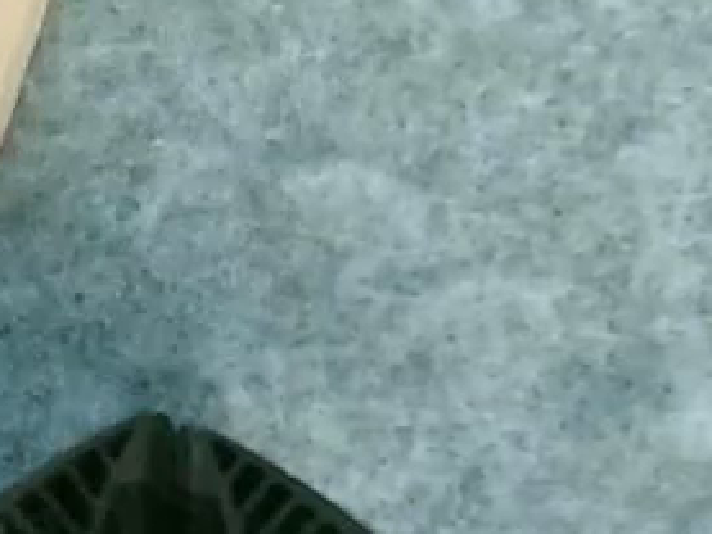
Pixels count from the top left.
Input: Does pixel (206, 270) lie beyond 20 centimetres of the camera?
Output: no
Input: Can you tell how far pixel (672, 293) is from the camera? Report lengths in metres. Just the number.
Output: 0.140
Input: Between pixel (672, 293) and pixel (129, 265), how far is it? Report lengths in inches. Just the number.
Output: 2.5
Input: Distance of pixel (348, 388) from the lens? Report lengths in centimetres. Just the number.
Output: 13.4
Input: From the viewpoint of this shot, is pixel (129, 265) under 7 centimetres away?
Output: no
